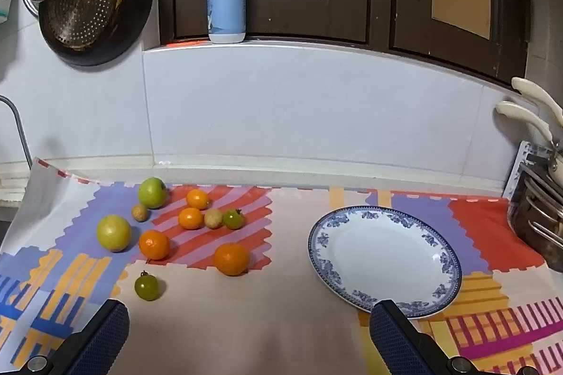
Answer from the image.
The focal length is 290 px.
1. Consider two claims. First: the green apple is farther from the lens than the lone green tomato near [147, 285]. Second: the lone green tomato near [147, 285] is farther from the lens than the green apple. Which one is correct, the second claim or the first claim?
the first claim
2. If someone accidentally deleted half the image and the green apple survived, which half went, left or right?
right
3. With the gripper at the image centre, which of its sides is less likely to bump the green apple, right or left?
right
